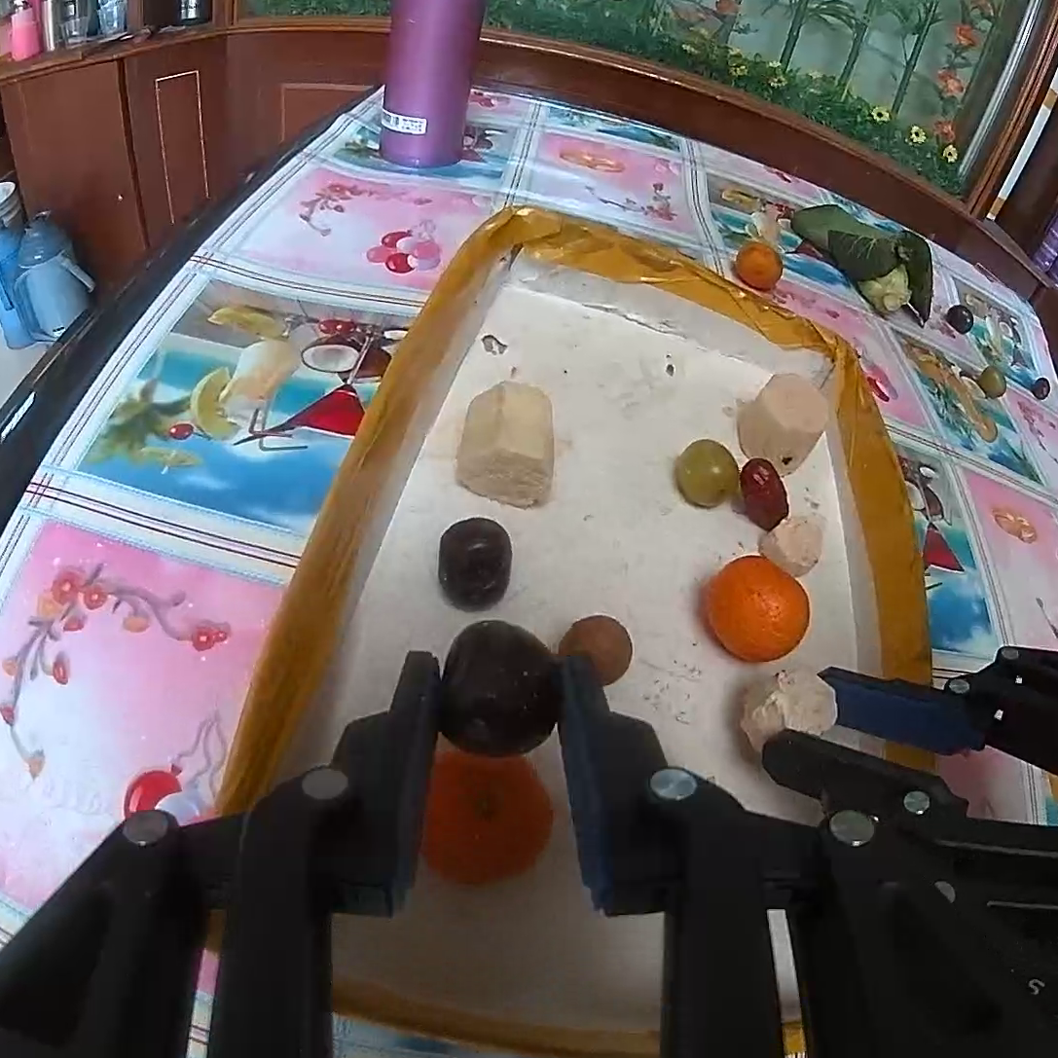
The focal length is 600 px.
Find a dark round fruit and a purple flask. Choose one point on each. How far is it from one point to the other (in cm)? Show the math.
Dark round fruit: at (501, 698), depth ≈ 10.9 cm
Purple flask: at (436, 70), depth ≈ 32.3 cm
Gap in the image plane ≈ 33.8 cm
Depth gap = 32.3 - 10.9 = 21.4 cm
Straight-line distance = √(gap in the image plane² + depth gap²) = √(33.8² + 21.4²) = 40.0 cm
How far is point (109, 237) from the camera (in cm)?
114.1
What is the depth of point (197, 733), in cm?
14.8
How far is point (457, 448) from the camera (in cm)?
21.9
